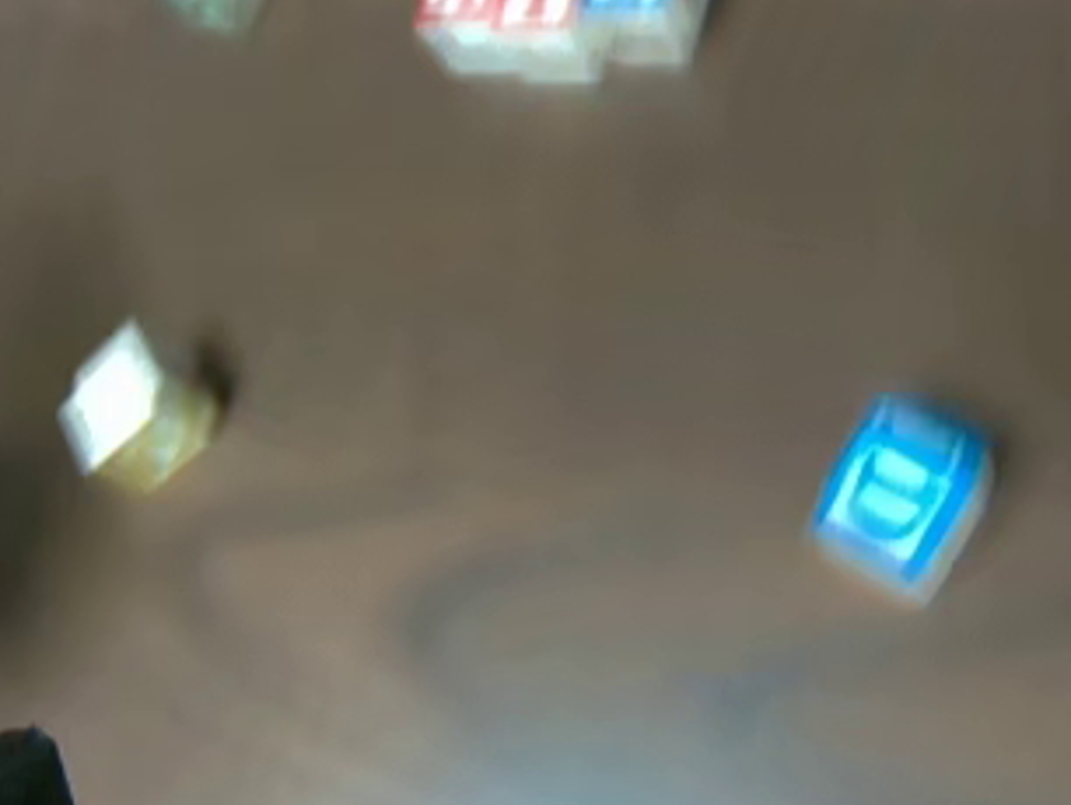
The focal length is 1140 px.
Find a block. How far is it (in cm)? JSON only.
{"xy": [908, 488], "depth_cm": 26.7}
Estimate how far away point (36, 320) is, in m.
0.44
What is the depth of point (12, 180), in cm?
46.7
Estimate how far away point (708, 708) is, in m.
0.30
